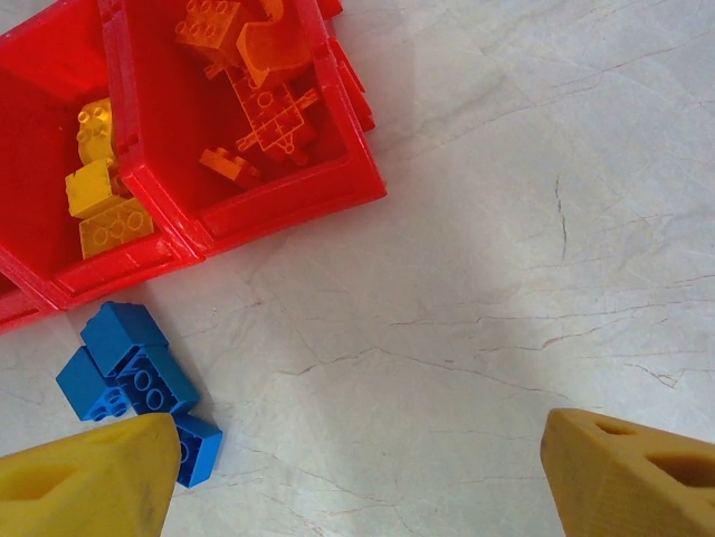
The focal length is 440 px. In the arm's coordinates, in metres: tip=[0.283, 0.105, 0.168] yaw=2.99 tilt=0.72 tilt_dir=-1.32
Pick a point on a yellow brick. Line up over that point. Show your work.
Yellow brick: at (91, 196)
Spot straight below the gripper: (451, 385)
Offset right in the image ≈ -0.227 m
Offset up in the image ≈ 0.122 m
Image right, in the arm's axes = (cos(yaw), sin(yaw)) = (cos(2.99), sin(2.99)) = (-0.989, 0.151)
Image up, in the arm's axes = (-sin(yaw), cos(yaw)) = (-0.151, -0.989)
Move = offset right × image right + offset up × image up = -0.227 × (-0.989, 0.151) + 0.122 × (-0.151, -0.989) = (0.206, -0.155) m
Target = tip + move = (0.283, 0.105) + (0.206, -0.155) = (0.489, -0.050) m
Length of the move = √(0.206² + (-0.155)²) = 0.258 m
Lined up before the move (within 0.02 m)? 0.258 ≥ 0.02, so no
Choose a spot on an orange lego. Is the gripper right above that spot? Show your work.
Orange lego: at (282, 128)
Spot straight below the gripper: (451, 385)
Offset right in the image ≈ -0.088 m
Offset up in the image ≈ 0.150 m
Image right, in the arm's axes = (cos(yaw), sin(yaw)) = (cos(2.99), sin(2.99)) = (-0.989, 0.151)
Image up, in the arm's axes = (-sin(yaw), cos(yaw)) = (-0.151, -0.989)
Move = offset right × image right + offset up × image up = -0.088 × (-0.989, 0.151) + 0.150 × (-0.151, -0.989) = (0.064, -0.162) m
Target = tip + move = (0.283, 0.105) + (0.064, -0.162) = (0.347, -0.057) m
Length of the move = √(0.064² + (-0.162)²) = 0.174 m
Lined up (within 0.02 m)? 0.174 ≥ 0.02, so no
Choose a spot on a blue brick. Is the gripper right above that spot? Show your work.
Blue brick: at (95, 397)
Spot straight below the gripper: (451, 385)
Offset right in the image ≈ -0.223 m
Offset up in the image ≈ -0.010 m
Image right, in the arm's axes = (cos(yaw), sin(yaw)) = (cos(2.99), sin(2.99)) = (-0.989, 0.151)
Image up, in the arm's axes = (-sin(yaw), cos(yaw)) = (-0.151, -0.989)
Move = offset right × image right + offset up × image up = -0.223 × (-0.989, 0.151) + (-0.010) × (-0.151, -0.989) = (0.222, -0.024) m
Target = tip + move = (0.283, 0.105) + (0.222, -0.024) = (0.505, 0.081) m
Length of the move = √(0.222² + (-0.024)²) = 0.223 m
Lined up (within 0.02 m)? 0.223 ≥ 0.02, so no
